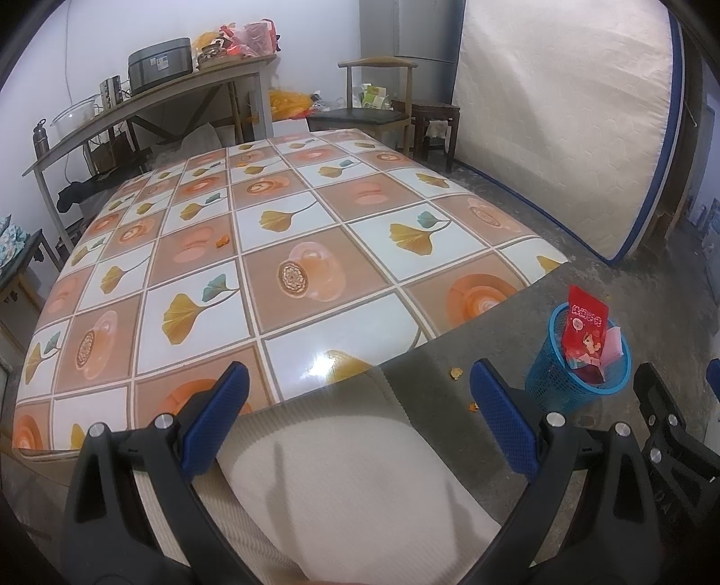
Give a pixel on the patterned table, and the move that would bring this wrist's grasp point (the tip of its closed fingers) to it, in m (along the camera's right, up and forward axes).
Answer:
[279, 252], offset (-0.069, 0.065, 0.097)

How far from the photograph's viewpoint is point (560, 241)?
107.5cm

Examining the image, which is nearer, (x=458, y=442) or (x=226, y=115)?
(x=458, y=442)

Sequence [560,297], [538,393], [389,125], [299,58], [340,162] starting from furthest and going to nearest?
[299,58] → [389,125] → [560,297] → [538,393] → [340,162]

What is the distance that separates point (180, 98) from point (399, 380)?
208.0cm

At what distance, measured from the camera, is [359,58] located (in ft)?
5.700

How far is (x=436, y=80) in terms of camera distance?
1.551m

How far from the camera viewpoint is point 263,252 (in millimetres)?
229

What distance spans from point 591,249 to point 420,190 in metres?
1.299

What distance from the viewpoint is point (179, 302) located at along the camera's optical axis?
18.7 centimetres

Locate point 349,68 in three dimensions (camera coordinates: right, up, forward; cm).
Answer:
(-6.1, 117.6, 114.0)

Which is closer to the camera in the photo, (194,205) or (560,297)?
(194,205)

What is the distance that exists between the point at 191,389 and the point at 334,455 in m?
0.096

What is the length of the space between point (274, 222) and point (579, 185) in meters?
1.434

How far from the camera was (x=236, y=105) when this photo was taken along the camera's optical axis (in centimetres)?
127.3

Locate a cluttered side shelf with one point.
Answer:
(149,101)

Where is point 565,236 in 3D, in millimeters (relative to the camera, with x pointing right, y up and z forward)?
(1045, 262, 1114)

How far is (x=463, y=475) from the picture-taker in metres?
0.463

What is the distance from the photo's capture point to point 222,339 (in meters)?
0.163
